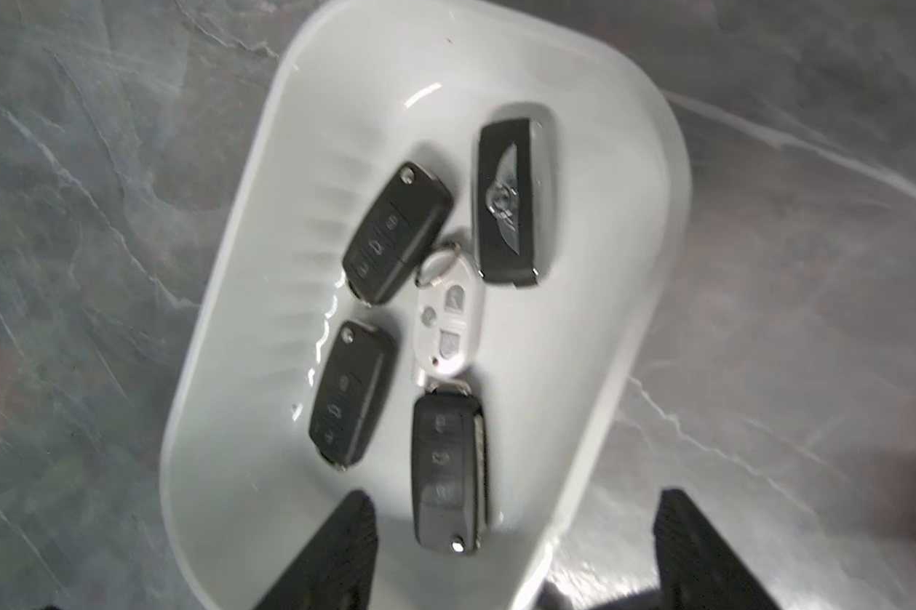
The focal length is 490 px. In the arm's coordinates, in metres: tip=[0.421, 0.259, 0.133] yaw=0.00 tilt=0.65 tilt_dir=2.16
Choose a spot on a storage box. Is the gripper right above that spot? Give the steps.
Storage box: at (225, 470)
Where the gripper would land: (610, 388)
Offset right in the image ≈ -0.155 m
Offset up in the image ≈ -0.035 m
Image right, in the arm's axes = (cos(yaw), sin(yaw)) = (cos(0.00), sin(0.00)) = (1.000, 0.000)
Image up, in the arm's axes = (-sin(yaw), cos(yaw)) = (0.000, 1.000)
Move = offset right × image right + offset up × image up = -0.155 × (1.000, 0.000) + (-0.035) × (0.000, 1.000) = (-0.155, -0.035) m
New position = tip + move = (0.421, 0.259) + (-0.155, -0.035) = (0.266, 0.224) m
Distance to move = √((-0.155)² + (-0.035)²) = 0.159 m
Lined up (within 0.02 m)? 0.159 ≥ 0.02, so no
